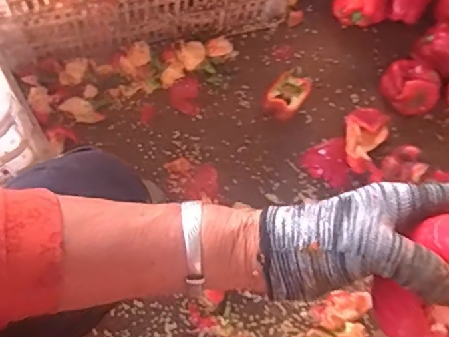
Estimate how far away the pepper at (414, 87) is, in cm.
91.2
